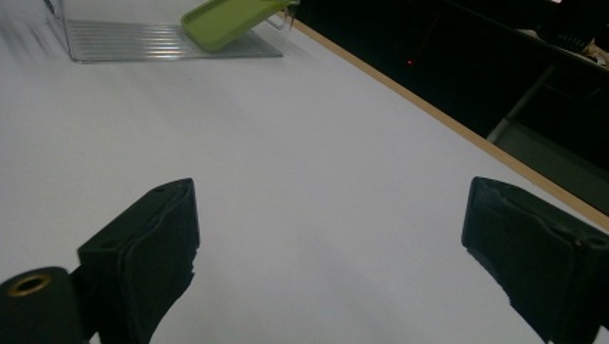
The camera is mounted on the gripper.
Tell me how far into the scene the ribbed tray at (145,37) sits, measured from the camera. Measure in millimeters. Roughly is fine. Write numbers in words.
three hundred forty-nine millimetres
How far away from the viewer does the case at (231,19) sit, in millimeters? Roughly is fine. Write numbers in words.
three hundred seventy-seven millimetres
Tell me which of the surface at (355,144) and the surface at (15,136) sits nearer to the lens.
the surface at (15,136)
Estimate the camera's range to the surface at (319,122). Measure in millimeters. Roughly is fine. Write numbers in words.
three hundred thirty millimetres
